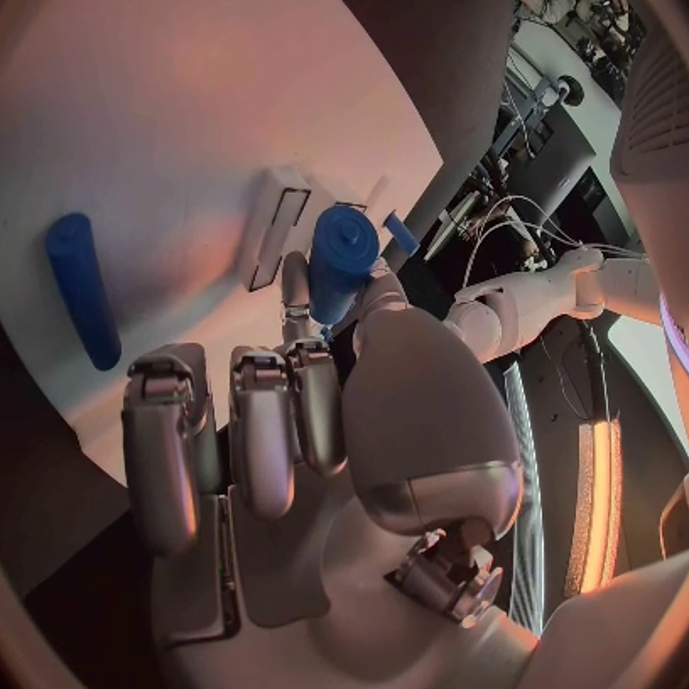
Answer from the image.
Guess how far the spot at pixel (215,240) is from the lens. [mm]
90 millimeters

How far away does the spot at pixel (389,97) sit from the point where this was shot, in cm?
10.2 centimeters

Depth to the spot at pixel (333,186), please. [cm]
11.9 centimeters

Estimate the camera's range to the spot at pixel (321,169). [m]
0.111 meters

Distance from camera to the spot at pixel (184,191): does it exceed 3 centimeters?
Yes

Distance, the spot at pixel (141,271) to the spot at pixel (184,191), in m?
0.031 meters

